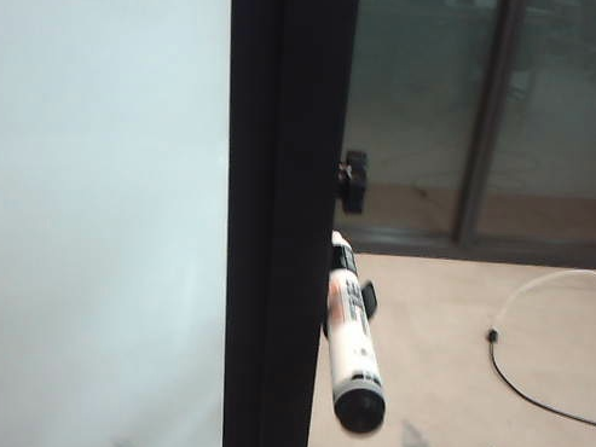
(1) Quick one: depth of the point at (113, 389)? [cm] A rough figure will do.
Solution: 23 cm from the camera.
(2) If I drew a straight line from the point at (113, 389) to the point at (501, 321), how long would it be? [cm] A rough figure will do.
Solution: Around 160 cm, point to point.
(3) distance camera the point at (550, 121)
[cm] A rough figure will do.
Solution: It's 179 cm away.
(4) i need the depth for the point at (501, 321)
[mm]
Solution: The camera is 1654 mm from the point at (501, 321).
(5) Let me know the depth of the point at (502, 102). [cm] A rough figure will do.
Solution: I'd estimate 177 cm.
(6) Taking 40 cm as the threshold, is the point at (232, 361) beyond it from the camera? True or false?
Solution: false
